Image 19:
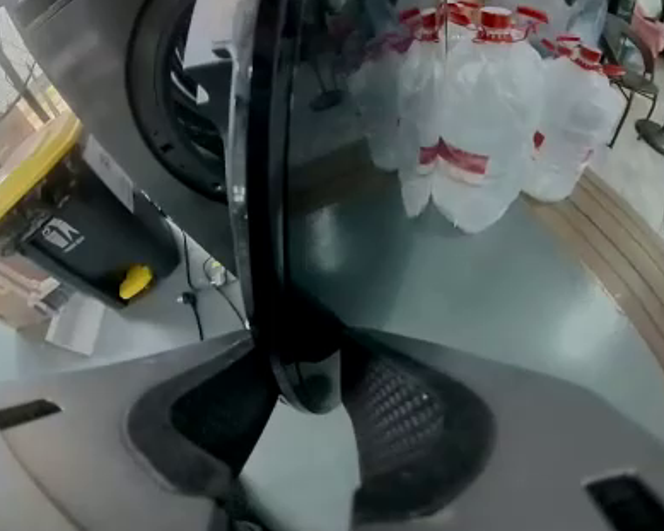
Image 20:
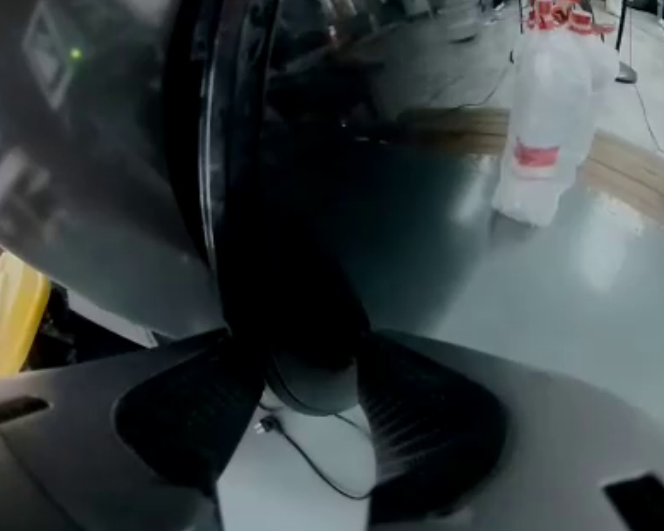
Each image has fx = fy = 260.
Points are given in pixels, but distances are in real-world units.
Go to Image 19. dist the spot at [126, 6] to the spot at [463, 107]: 60.6cm
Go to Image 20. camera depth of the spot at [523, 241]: 65.9cm
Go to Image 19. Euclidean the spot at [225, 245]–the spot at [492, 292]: 70.3cm
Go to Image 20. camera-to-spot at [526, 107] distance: 38.6cm
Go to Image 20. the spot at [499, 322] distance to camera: 59.6cm
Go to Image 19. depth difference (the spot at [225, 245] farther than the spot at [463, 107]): 13.2cm
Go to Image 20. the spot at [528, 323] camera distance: 57.0cm
